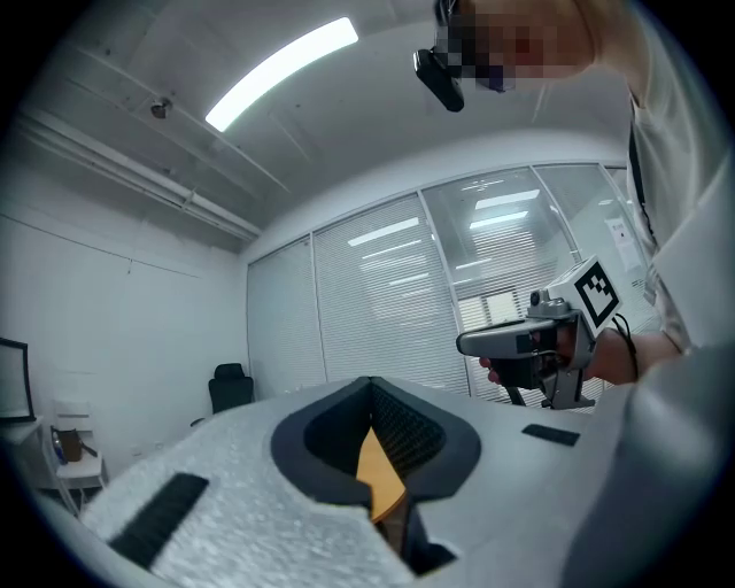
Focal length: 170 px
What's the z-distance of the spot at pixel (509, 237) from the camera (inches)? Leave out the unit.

41.1

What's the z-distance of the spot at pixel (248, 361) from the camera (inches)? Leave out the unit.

69.2

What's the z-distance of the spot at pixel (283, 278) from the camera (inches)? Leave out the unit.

68.5

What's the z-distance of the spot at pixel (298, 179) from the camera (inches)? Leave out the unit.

78.8

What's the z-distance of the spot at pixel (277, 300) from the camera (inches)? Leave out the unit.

67.7

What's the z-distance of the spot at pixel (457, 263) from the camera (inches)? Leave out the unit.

45.7

